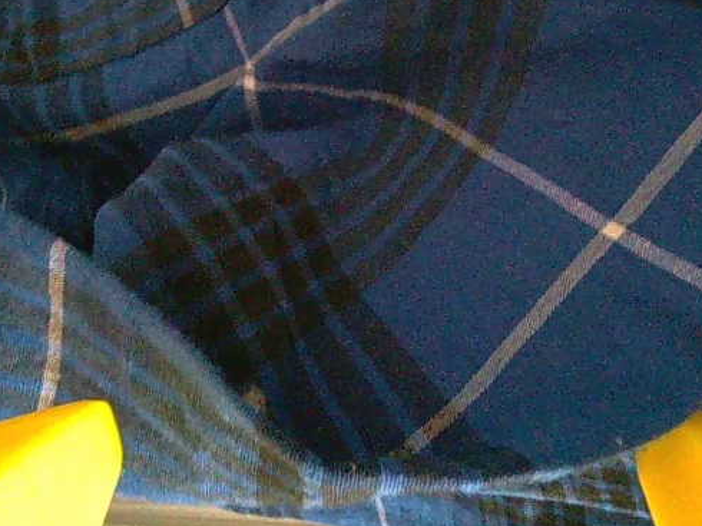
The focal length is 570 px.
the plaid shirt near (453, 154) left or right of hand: right
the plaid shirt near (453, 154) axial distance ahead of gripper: 51 mm
